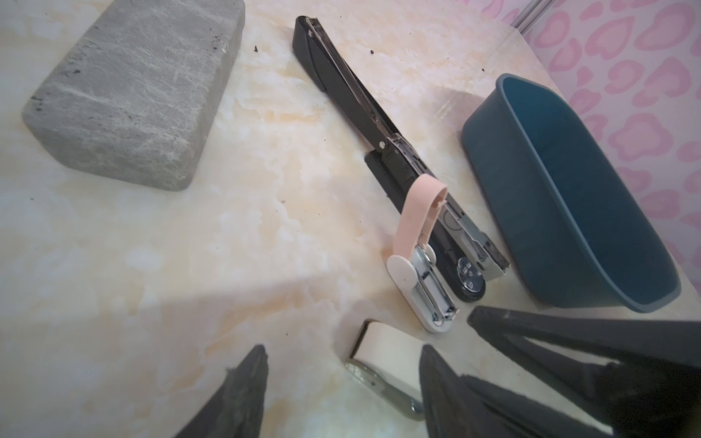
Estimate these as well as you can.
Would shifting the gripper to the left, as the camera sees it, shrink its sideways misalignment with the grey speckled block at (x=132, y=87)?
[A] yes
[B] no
A
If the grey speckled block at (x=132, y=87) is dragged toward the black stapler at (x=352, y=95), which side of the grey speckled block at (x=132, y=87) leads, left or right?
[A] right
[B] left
A
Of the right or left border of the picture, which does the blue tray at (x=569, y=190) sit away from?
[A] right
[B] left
B
